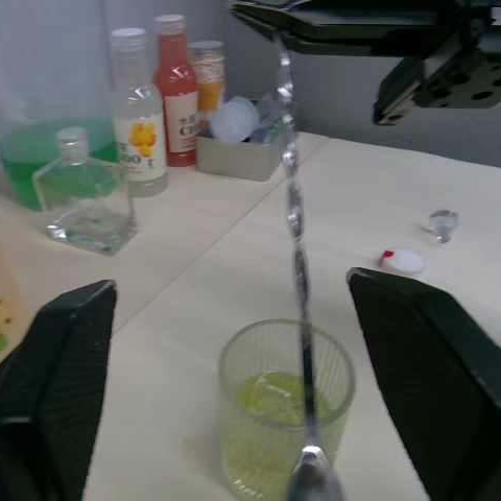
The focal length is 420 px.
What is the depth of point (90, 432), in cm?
7.7
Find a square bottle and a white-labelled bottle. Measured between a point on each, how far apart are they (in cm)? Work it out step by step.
Square bottle: at (86, 192), depth ~ 41.0 cm
White-labelled bottle: at (137, 116), depth ~ 48.8 cm
Gap in the image plane ~ 10.9 cm
Depth gap = 48.8 - 41.0 = 7.8 cm
Straight-line distance = sqrt(gap in the image plane**2 + depth gap**2) = sqrt(10.9**2 + 7.8**2) = 13.4 cm
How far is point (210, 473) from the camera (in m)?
0.258
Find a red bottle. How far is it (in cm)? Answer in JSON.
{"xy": [173, 88], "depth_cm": 55.1}
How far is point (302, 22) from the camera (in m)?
0.147
